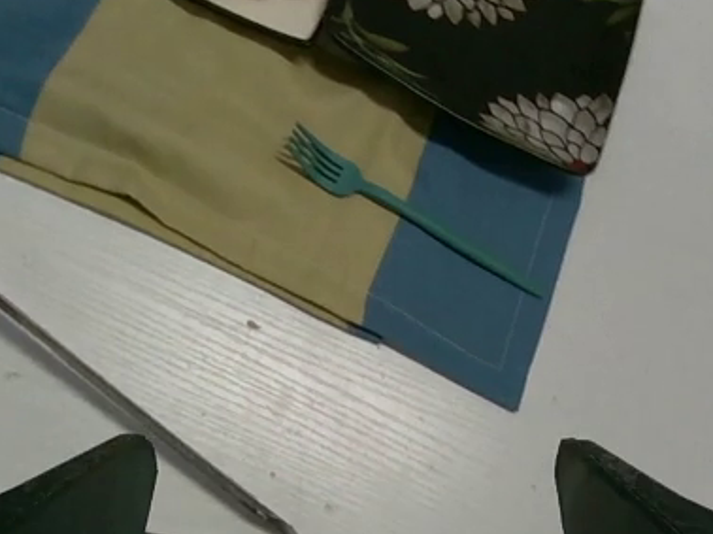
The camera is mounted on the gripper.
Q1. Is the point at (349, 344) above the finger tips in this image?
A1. yes

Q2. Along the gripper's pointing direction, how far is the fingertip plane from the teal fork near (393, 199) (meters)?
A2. 0.266

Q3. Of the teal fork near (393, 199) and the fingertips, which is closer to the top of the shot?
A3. the teal fork near (393, 199)

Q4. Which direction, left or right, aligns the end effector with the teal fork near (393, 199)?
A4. right

